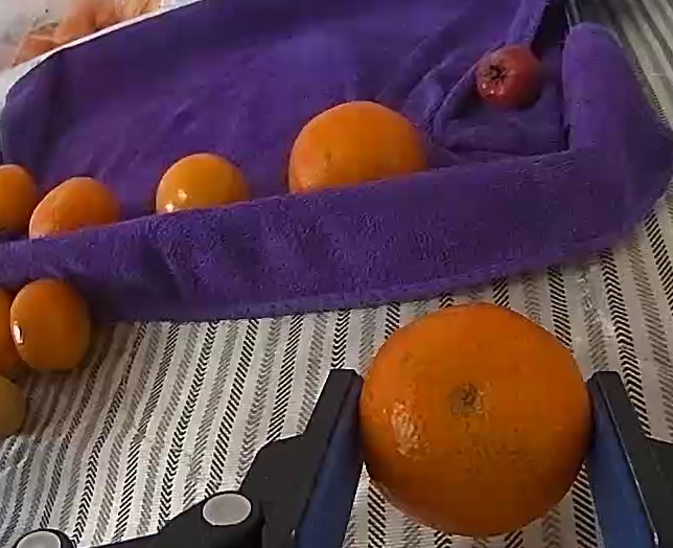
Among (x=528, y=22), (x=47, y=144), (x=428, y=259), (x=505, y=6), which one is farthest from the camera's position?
(x=47, y=144)

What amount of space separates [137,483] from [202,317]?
61 millimetres

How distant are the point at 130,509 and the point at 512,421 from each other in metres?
0.126

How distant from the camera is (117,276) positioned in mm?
213

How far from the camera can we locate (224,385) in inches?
7.64

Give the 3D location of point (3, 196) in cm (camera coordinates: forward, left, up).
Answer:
(29.4, 17.1, 3.5)

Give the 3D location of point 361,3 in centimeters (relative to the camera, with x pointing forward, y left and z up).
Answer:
(32.6, -0.9, 14.4)

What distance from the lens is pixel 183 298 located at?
8.31 inches

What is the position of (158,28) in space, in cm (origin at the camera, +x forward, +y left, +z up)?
(37.1, 11.6, 14.8)

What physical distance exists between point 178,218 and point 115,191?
116 millimetres

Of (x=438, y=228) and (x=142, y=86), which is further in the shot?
(x=142, y=86)

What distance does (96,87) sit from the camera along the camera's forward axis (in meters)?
0.384

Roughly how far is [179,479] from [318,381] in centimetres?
5.0

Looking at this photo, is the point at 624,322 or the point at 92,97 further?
the point at 92,97

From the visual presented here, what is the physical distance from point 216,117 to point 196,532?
0.256 meters

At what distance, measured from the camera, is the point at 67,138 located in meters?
0.366

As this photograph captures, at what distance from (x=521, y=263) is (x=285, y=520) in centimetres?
11.1

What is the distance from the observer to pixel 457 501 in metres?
0.100

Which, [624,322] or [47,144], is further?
[47,144]

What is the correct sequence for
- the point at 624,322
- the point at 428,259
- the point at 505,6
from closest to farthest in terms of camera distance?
1. the point at 624,322
2. the point at 428,259
3. the point at 505,6

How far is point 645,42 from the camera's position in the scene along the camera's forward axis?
244 millimetres

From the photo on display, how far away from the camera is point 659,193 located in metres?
0.173

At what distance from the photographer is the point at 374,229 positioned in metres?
0.175
